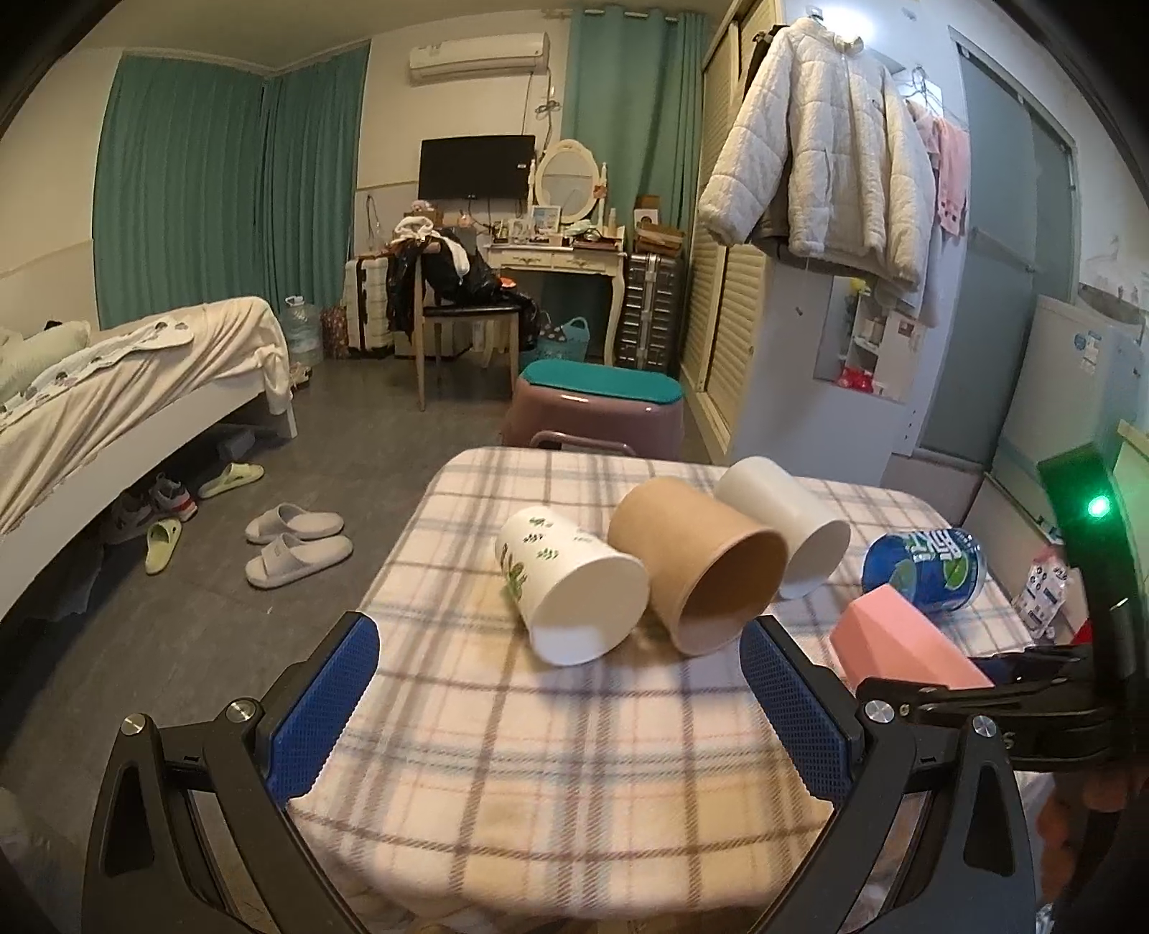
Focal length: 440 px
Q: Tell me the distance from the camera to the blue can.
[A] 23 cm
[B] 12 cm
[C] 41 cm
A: A
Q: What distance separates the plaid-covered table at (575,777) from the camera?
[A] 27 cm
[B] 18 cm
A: B
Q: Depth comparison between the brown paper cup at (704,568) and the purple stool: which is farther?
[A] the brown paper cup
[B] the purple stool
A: B
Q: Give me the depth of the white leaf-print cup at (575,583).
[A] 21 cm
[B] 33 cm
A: A
